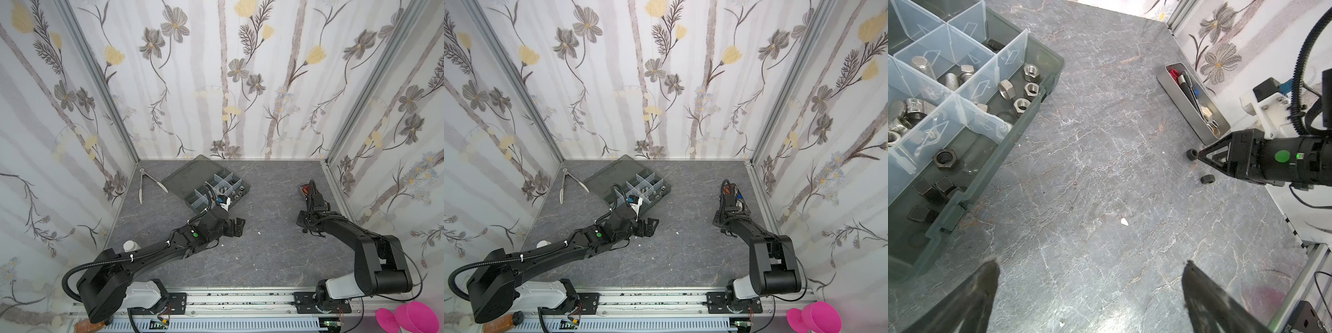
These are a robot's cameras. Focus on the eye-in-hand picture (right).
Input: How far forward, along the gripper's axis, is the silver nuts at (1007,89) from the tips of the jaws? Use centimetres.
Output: approximately 21 centimetres
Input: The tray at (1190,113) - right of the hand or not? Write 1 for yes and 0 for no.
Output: 1
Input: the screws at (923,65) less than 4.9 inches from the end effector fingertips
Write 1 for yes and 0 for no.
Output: 0
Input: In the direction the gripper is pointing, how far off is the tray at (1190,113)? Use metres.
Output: approximately 0.36 metres
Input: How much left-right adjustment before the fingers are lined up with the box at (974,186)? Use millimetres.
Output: 108 millimetres left
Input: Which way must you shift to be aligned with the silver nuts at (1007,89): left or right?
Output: left
